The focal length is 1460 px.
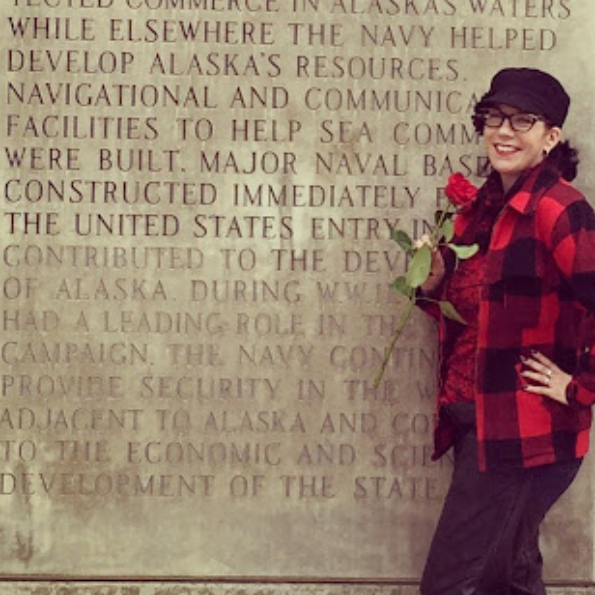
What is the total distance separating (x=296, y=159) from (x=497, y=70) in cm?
64

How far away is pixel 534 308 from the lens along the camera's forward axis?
12.3 feet

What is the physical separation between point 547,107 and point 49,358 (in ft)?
5.24

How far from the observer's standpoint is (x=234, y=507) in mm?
4303

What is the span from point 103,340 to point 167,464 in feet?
1.33

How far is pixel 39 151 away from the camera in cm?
420

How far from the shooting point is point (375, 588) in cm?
431

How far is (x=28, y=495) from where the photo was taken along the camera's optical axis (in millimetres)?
4285

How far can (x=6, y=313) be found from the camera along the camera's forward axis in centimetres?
424

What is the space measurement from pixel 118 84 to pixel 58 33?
22 centimetres

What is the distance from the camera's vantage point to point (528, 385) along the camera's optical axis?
3726 millimetres

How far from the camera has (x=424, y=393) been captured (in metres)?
4.30

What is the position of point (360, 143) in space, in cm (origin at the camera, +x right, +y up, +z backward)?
(18, 45, -423)

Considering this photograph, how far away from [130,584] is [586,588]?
1325mm

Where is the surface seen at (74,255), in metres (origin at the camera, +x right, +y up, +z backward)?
(-0.65, 0.12, -4.23)

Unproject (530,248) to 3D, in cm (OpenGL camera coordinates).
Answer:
(59, 13, -370)

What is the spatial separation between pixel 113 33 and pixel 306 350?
108cm

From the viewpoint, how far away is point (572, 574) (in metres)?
4.33
